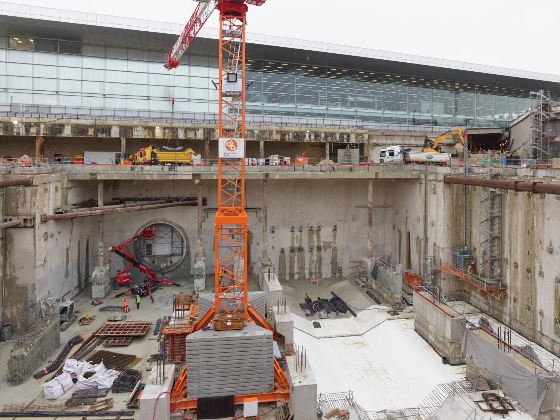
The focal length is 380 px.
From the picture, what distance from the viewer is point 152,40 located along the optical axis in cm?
3347

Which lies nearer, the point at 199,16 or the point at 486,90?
the point at 199,16

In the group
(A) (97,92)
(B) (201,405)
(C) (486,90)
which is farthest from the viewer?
(C) (486,90)

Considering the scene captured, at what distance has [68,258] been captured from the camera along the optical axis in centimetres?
2158

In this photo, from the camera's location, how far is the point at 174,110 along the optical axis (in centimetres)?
3506

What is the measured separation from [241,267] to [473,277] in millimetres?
13122

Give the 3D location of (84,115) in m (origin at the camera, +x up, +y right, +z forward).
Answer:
(7.68, -15.83, 30.59)

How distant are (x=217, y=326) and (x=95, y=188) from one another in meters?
17.7

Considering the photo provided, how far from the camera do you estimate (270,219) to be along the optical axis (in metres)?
28.1

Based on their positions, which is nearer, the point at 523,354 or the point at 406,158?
the point at 523,354

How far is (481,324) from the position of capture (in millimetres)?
16266

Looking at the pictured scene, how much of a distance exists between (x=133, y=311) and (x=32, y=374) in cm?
651

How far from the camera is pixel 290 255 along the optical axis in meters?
28.4

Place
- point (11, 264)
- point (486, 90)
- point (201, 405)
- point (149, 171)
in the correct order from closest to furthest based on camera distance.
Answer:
point (201, 405), point (11, 264), point (149, 171), point (486, 90)

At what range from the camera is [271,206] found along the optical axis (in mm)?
27969

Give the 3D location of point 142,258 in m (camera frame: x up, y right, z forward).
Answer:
(-3.38, -9.64, 26.47)

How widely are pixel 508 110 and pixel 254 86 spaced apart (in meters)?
33.2

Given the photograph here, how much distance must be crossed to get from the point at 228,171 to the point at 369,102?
21.1 metres

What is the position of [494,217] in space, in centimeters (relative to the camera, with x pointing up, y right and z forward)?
(-39, 1128, 1986)

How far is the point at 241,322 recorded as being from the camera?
43.5 ft

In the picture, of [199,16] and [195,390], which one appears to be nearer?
[195,390]

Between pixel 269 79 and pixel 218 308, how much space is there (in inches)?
1114

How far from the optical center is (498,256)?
19.6 metres
